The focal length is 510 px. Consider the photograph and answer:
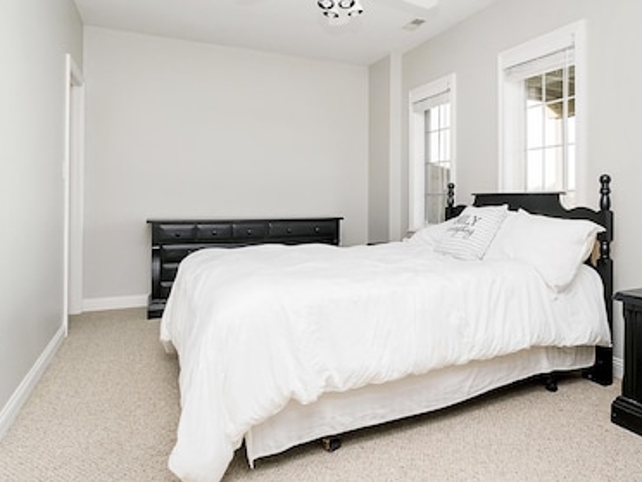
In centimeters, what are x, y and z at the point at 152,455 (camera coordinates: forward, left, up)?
(229, 66, -87)

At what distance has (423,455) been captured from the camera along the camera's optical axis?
2.12 m

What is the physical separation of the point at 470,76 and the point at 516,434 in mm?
2973

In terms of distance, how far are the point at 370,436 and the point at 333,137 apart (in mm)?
4034

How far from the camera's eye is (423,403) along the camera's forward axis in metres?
2.38

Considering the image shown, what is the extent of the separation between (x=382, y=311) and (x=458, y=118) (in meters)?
2.69

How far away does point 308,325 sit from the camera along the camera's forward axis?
2.07 meters

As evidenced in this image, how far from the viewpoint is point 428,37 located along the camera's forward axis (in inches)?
184

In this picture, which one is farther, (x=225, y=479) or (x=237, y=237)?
(x=237, y=237)

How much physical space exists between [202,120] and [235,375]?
394 cm

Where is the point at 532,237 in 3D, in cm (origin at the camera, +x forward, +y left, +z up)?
(275, -122, 2)

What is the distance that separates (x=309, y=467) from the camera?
211cm

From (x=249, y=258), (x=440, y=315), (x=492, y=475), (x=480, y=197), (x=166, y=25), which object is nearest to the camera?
(x=492, y=475)

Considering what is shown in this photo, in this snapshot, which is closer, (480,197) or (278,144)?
(480,197)

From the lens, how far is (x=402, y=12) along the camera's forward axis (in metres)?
4.08

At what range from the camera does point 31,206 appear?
3.08m

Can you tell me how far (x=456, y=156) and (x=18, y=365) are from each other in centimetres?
336

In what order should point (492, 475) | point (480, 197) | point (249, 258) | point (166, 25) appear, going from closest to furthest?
point (492, 475)
point (249, 258)
point (480, 197)
point (166, 25)

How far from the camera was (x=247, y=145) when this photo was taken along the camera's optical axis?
18.1 feet

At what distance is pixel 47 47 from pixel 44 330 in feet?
5.79

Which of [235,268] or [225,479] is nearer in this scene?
[225,479]

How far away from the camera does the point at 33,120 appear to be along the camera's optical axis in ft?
10.0

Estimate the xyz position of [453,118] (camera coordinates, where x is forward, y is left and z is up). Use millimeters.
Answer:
(4343, -1191, 1102)
